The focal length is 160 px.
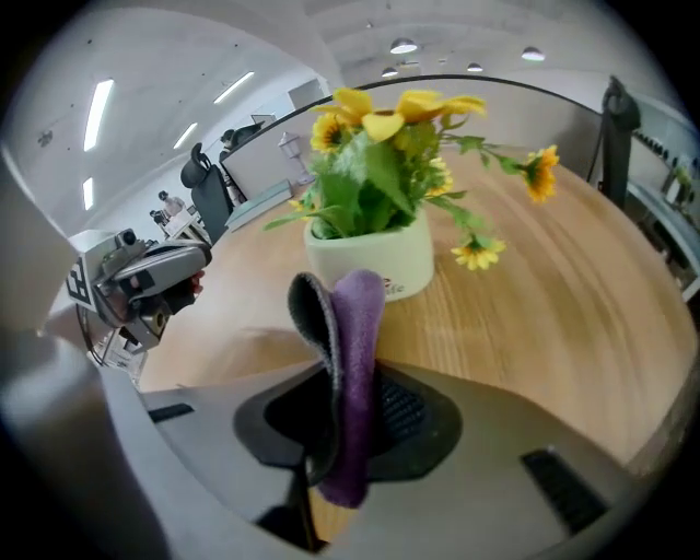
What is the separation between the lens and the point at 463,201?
223mm

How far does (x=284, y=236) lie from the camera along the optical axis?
1.043ft

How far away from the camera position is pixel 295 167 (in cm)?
54.7

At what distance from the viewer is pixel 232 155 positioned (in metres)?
0.496

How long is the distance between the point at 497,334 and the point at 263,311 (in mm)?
262

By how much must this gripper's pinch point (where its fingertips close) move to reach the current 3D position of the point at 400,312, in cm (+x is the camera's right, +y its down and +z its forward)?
(5.6, -1.9, 4.3)

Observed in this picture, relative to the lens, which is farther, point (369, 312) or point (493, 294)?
point (493, 294)

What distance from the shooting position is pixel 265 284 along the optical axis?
0.239 m

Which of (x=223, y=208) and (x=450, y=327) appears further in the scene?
(x=223, y=208)

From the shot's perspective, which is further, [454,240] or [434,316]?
[454,240]

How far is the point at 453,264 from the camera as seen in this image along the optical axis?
0.162 metres

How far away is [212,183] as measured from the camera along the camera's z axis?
1.867ft

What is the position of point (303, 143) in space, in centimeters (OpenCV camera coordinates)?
(-16.2, -46.9, 48.0)

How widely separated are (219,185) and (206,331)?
0.685 meters

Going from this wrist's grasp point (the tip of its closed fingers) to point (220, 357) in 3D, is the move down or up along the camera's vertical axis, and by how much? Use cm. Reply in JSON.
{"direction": "down", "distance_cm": 5.7}

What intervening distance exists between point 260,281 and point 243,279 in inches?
2.16

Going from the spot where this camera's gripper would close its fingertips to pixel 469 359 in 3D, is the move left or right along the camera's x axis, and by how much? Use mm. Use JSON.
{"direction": "right", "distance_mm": 102}

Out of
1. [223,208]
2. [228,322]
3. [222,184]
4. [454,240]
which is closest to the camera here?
[454,240]

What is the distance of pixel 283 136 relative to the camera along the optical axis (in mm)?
423

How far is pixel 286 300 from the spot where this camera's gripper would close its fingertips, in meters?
0.126

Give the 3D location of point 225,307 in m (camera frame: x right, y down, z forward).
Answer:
(-0.207, 0.054, 0.235)

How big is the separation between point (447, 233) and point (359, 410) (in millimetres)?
212

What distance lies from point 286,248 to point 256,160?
53.5 centimetres

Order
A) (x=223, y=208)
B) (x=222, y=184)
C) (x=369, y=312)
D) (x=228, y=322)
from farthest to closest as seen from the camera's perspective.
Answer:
(x=223, y=208)
(x=222, y=184)
(x=228, y=322)
(x=369, y=312)

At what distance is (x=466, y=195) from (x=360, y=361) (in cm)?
30.8

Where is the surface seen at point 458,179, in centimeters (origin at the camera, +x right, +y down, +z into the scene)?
(22.4, -19.7, 27.2)

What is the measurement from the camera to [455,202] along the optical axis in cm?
22.6
